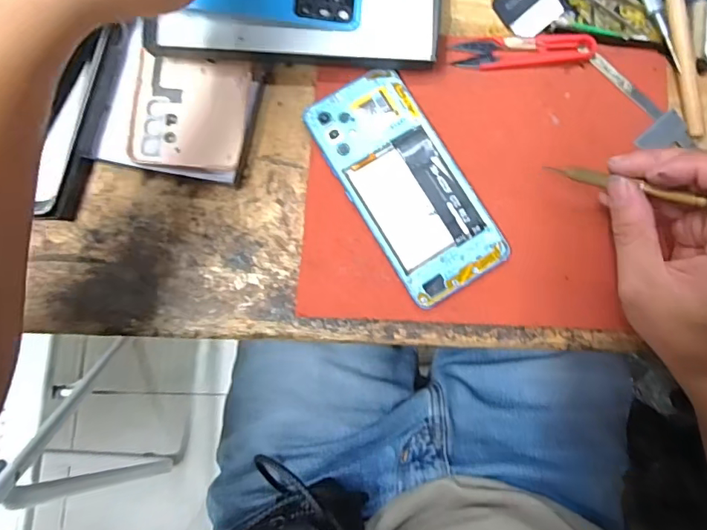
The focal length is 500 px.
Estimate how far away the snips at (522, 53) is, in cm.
35.4
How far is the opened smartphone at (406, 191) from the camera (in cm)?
33.1
